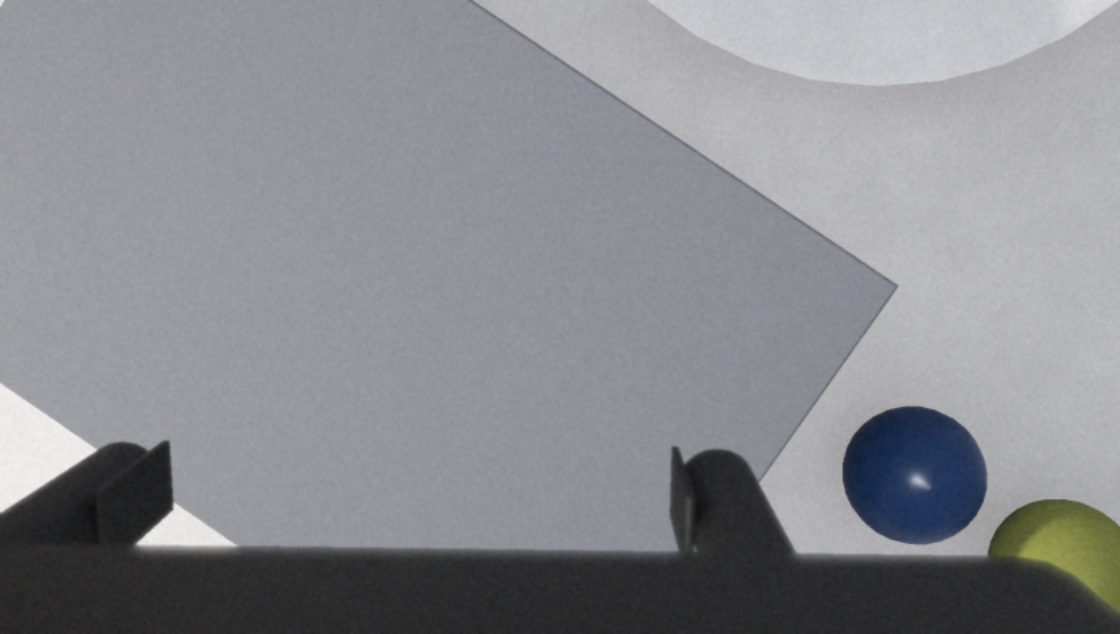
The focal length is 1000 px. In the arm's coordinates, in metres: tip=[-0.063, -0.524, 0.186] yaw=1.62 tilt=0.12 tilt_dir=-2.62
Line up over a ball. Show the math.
Ball: at (914, 476)
Spot straight below the gripper: (498, 393)
Gap right in the image ≈ 0.112 m
Gap up in the image ≈ -0.024 m
Image right, in the arm's axes = (cos(yaw), sin(yaw)) = (cos(1.62), sin(1.62)) = (-0.049, 0.999)
Image up, in the arm's axes = (-sin(yaw), cos(yaw)) = (-0.999, -0.049)
Move = gap right × image right + gap up × image up = 0.112 × (-0.049, 0.999) + (-0.024) × (-0.999, -0.049) = (0.018, 0.113) m
Target = tip + move = (-0.063, -0.524) + (0.018, 0.113) = (-0.045, -0.411) m
Distance to move = √(0.018² + 0.113²) = 0.114 m
Already lined up (within 0.02 m)? 0.114 ≥ 0.02, so no
